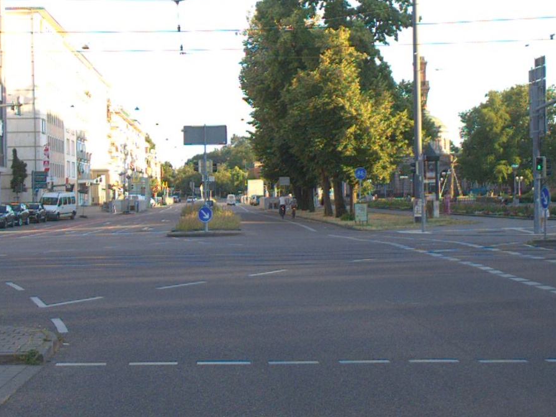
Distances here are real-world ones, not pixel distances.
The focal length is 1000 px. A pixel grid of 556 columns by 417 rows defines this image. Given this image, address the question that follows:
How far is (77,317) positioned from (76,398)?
5437 mm

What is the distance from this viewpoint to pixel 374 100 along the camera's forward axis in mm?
61118

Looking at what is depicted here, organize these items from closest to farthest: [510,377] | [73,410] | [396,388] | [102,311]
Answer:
[73,410]
[396,388]
[510,377]
[102,311]

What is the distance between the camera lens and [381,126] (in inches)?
2244

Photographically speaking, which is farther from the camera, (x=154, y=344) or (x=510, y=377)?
(x=154, y=344)

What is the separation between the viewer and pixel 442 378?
907cm

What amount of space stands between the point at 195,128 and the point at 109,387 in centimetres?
3793

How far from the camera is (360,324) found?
506 inches

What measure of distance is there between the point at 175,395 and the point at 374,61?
61.6 meters

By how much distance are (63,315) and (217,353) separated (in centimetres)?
400

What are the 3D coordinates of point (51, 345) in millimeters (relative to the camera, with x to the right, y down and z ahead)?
(-2329, 1349, 10248)

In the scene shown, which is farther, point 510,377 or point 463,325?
point 463,325

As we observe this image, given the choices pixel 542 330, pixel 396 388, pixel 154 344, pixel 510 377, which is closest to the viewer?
pixel 396 388

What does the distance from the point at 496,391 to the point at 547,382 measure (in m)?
0.68

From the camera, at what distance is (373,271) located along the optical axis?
2005 centimetres

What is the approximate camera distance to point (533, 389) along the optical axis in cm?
848

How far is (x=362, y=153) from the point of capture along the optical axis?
59462mm

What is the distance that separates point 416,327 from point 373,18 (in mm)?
57178

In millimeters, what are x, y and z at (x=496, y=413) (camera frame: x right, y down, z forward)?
(1625, 1457, 7568)

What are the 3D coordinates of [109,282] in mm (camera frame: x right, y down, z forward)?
(-3105, 1289, 18307)

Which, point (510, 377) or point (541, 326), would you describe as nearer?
point (510, 377)

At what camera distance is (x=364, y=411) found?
7.64m

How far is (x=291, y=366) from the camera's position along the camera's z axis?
31.3 feet
